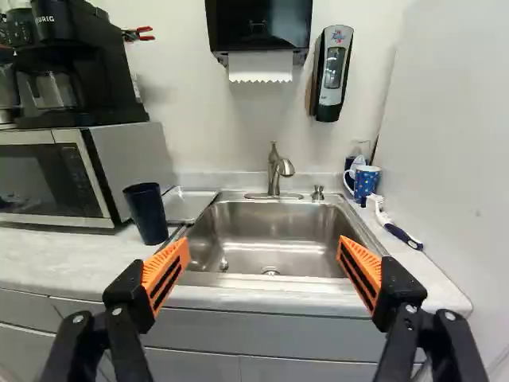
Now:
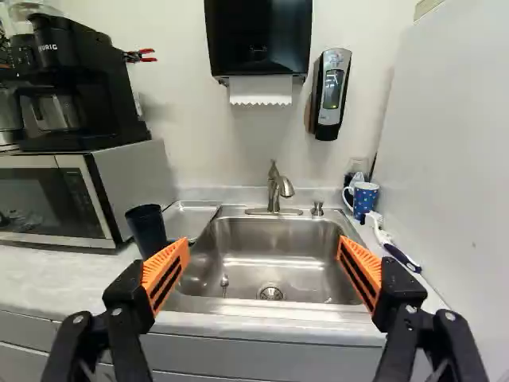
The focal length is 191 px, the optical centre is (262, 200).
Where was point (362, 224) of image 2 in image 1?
[363, 206]
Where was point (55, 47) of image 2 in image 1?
[52, 19]
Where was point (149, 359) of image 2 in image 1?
[148, 334]
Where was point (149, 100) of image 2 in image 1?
[148, 81]
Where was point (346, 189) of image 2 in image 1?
[347, 172]
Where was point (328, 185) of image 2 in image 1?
[328, 169]
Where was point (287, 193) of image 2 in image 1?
[287, 172]
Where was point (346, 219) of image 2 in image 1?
[347, 203]
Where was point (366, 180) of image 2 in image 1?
[367, 163]
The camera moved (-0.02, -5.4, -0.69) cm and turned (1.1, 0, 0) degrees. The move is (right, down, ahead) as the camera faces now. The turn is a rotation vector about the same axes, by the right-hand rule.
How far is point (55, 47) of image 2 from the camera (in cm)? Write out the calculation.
Match in image 1: (52, 19)
Lens distortion: too large to triangulate
Depth by eye ≈ 42.6 cm
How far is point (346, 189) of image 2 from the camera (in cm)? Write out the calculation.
Match in image 1: (347, 172)
Lens distortion: small
With the camera's turn undone = (347, 172) rotated by (-1.1, 0, 0) degrees = (347, 176)
Parallax in y = 176 - 189 = -13 px
Pixels from centre = 176 - 200 = -24 px
Depth = (focal length × move down - pixels from centre × move ahead) / parallax = (191 × (-5.4) - (-24) × (-0.69)) / (-13) = (-1031.4 - 16.56) / (-13) = -1047.96 / (-13) = 80.6 cm
